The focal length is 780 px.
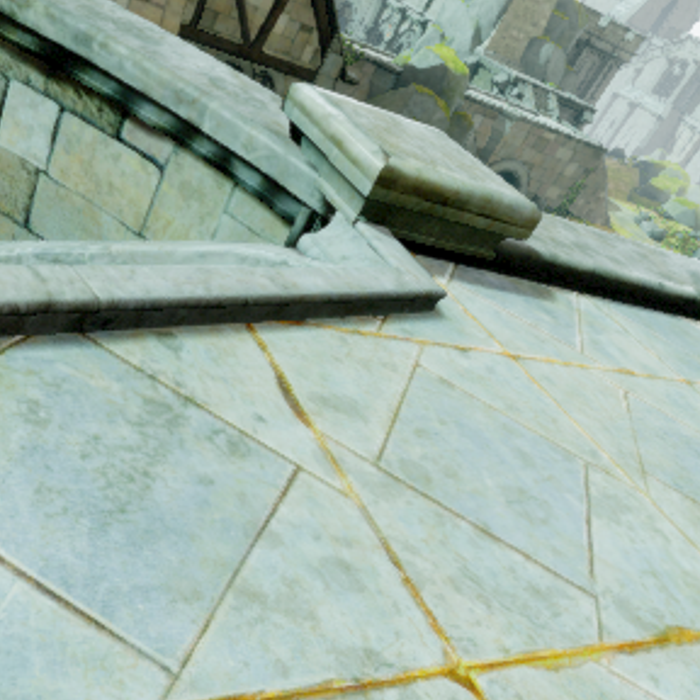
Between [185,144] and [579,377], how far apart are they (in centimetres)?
222

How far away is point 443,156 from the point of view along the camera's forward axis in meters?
3.74

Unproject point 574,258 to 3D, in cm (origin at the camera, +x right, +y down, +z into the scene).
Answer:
(112, -47, 431)

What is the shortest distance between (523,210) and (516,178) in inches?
1976

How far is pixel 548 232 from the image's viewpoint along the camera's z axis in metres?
4.56

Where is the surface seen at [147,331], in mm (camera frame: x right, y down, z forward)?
(-558, -49, 2055)

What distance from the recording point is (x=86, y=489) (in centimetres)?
147

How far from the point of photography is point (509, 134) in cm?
4945

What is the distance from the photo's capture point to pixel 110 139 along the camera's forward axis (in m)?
4.22

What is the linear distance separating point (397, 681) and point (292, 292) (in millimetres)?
1291

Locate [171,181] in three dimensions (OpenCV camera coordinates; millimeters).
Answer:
(-985, -915, 4146)

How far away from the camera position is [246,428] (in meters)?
1.91

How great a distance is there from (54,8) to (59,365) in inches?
117

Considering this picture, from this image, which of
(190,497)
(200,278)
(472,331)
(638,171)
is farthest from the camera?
(638,171)

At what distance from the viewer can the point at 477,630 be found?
1.73 metres

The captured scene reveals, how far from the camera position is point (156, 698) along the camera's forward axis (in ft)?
3.90

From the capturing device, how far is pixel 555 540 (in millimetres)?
2195

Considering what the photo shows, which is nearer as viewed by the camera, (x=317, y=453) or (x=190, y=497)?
(x=190, y=497)

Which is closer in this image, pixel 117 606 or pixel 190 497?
pixel 117 606

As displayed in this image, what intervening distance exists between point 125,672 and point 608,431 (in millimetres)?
2232

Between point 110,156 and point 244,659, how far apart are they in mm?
3540

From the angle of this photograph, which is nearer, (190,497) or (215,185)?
(190,497)

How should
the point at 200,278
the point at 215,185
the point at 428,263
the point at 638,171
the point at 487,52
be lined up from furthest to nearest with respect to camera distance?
the point at 638,171, the point at 487,52, the point at 215,185, the point at 428,263, the point at 200,278
